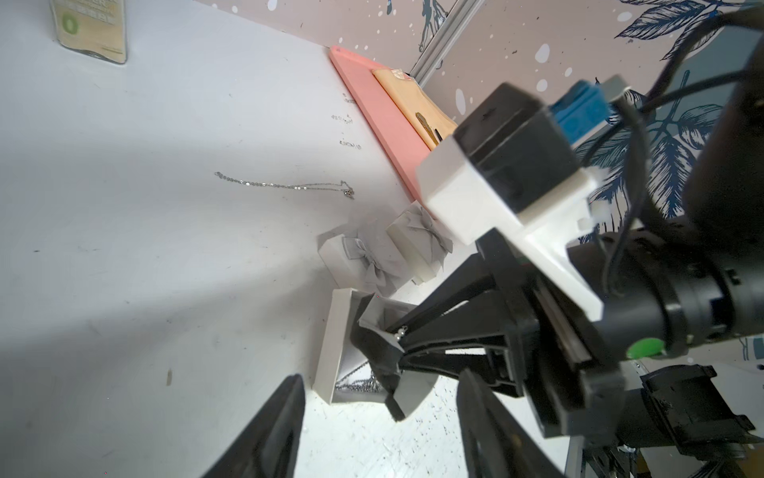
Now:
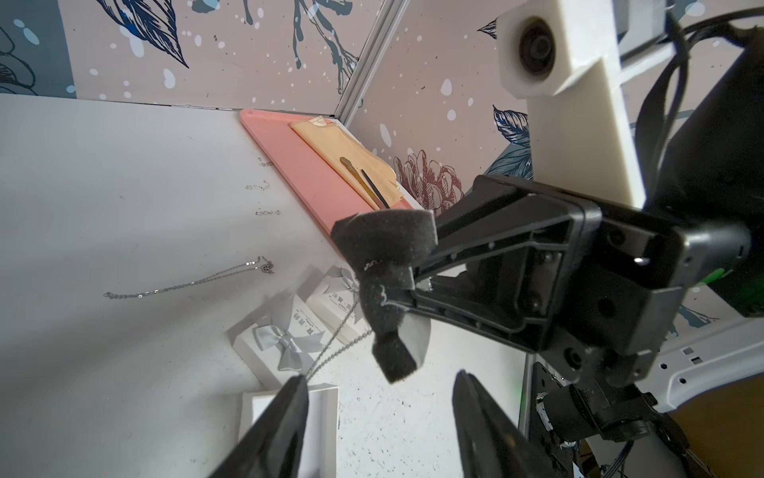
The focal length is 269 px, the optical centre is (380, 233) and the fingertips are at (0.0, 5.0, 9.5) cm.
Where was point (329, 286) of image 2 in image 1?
[409, 220]
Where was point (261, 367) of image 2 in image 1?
[346, 274]
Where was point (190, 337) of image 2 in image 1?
[284, 231]
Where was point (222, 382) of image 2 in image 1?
[309, 279]
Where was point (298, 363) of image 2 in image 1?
[381, 279]
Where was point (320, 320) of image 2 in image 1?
[399, 250]
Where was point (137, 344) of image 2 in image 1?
[241, 224]
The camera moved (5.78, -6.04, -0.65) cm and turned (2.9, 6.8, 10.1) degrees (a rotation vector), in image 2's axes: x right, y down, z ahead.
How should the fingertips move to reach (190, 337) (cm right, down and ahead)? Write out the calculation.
In image 1: (284, 231)
Lens distortion: small, but non-square pixels can throw off triangulation
Depth by eye ≈ 25.1 cm
Right of the camera ≈ -17.8 cm
Down from the camera ≈ 9.1 cm
From the fingertips = (right, down, depth) - fingertips = (-17.8, 9.1, 25.1) - (0.0, 5.0, 9.5) = (-17.8, 4.1, 15.6) cm
Would the fingertips close on that exact spot? no
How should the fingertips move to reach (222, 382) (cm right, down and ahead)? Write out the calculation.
In image 1: (309, 279)
Lens distortion: small, but non-square pixels can throw off triangulation
Depth by eye ≈ 24.2 cm
Right of the camera ≈ -14.3 cm
Down from the camera ≈ 12.5 cm
From the fingertips = (right, down, depth) - fingertips = (-14.3, 12.5, 24.2) - (0.0, 5.0, 9.5) = (-14.3, 7.5, 14.7) cm
Would the fingertips close on that exact spot? no
